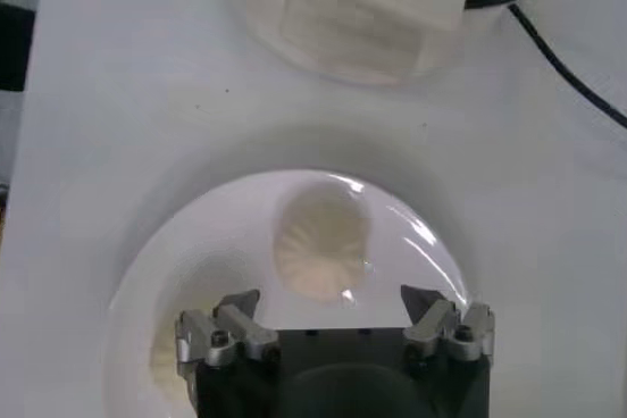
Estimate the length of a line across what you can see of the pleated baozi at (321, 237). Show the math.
Physical span ≈ 9.9 cm
Endpoints: (317, 300), (325, 184)
Span in pixels = √((325 - 317)² + (300 - 184)²) = 116 px
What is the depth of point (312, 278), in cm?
30.1
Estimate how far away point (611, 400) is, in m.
0.386
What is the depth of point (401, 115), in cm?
36.0
